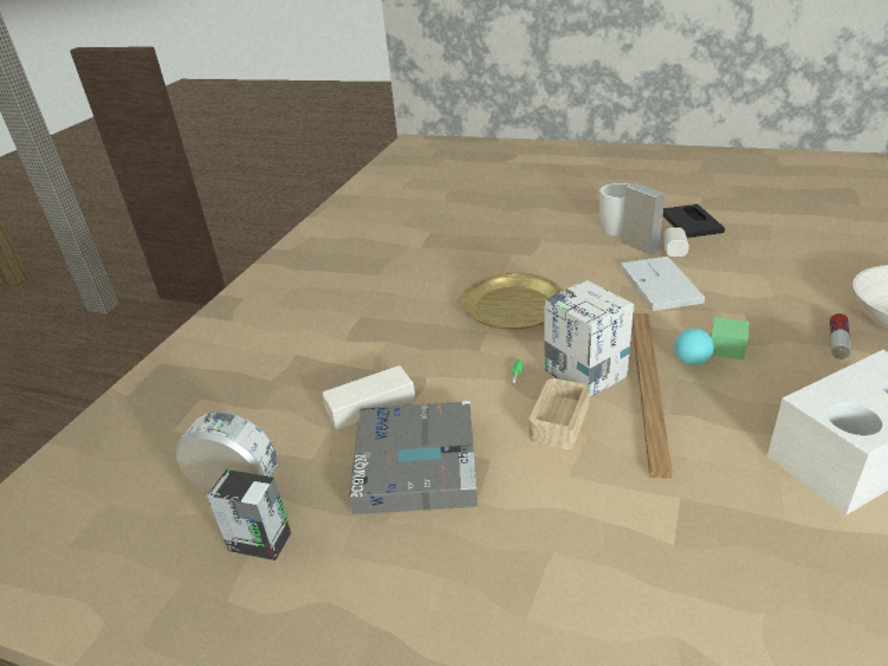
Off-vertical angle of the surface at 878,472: 0°
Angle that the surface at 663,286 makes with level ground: 0°
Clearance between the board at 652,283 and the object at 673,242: 0.5in
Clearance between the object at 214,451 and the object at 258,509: 0.8in
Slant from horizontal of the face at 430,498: 89°
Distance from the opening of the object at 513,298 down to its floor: 0.4in
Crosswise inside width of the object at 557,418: 1.3in
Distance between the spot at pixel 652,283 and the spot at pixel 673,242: 3.8in
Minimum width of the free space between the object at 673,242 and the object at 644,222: 0.3in
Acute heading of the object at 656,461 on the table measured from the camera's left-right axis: 81°
